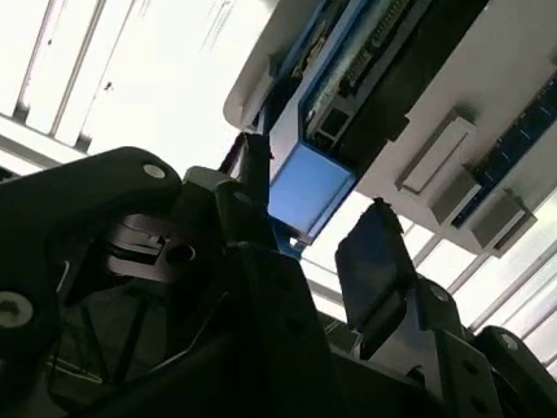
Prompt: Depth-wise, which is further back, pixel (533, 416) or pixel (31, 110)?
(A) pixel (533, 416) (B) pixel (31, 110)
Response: (B) pixel (31, 110)

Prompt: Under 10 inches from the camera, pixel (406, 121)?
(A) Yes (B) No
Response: (A) Yes

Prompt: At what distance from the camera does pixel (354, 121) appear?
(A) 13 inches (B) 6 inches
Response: (B) 6 inches

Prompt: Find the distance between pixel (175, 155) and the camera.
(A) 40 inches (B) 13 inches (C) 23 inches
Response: (B) 13 inches

